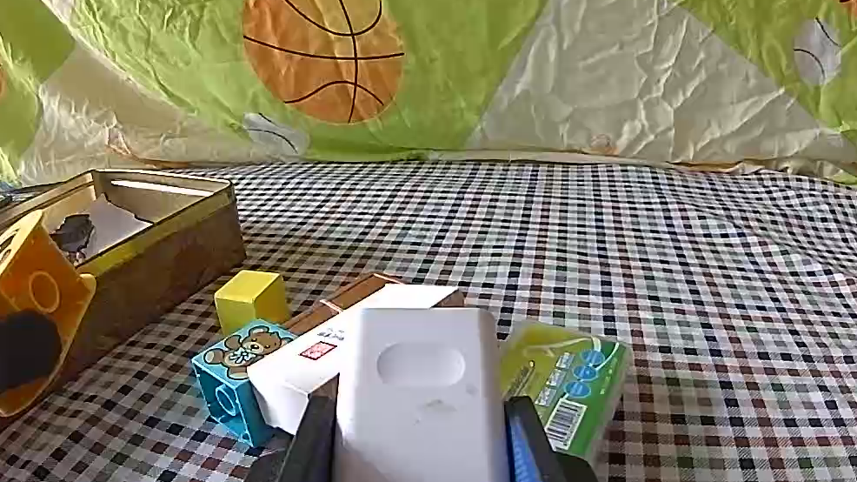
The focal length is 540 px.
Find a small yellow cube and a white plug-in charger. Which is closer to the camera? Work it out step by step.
Small yellow cube: pixel (253, 296), depth ≈ 24.9 cm
White plug-in charger: pixel (421, 433), depth ≈ 10.6 cm
Compare the depths: 10.6 < 24.9
Closer: white plug-in charger
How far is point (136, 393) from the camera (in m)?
0.225
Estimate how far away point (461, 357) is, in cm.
11.9
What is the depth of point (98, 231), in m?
0.387
